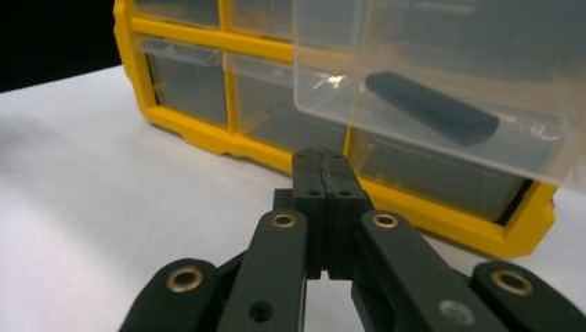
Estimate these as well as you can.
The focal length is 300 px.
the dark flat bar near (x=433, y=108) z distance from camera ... 19cm.
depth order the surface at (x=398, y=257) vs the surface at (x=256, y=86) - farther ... The surface at (x=256, y=86).
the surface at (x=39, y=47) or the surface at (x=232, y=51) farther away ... The surface at (x=39, y=47).
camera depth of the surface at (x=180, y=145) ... 32cm.
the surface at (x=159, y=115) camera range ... 33cm.
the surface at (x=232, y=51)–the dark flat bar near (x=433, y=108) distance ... 16cm.
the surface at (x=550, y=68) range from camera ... 15cm.
